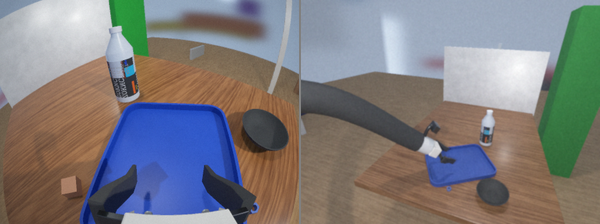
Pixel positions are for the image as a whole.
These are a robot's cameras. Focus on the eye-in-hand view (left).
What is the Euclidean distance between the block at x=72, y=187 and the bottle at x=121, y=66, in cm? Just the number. 26.1
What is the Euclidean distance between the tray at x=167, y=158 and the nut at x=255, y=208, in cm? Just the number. 16.7
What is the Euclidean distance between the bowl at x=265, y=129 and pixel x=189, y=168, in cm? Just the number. 19.8
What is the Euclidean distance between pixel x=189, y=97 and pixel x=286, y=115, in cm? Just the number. 30.0
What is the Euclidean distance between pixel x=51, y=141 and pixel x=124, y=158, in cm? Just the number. 20.6
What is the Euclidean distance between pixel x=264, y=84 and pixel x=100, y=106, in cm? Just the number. 245.1
